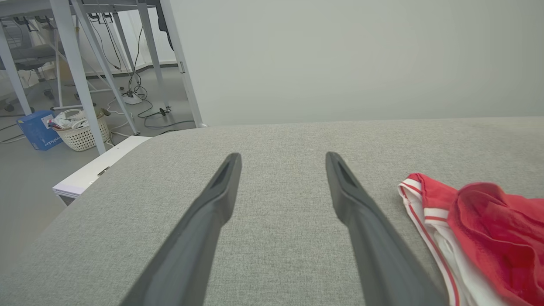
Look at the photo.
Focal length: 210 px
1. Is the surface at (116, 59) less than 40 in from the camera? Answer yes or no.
No
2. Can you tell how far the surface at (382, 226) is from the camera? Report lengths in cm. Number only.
6.6
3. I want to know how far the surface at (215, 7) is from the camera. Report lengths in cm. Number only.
53.4
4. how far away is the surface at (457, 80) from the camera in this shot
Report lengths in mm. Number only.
559
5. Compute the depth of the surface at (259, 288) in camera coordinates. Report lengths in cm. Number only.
18.9
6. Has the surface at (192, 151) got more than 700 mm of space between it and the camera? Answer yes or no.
No
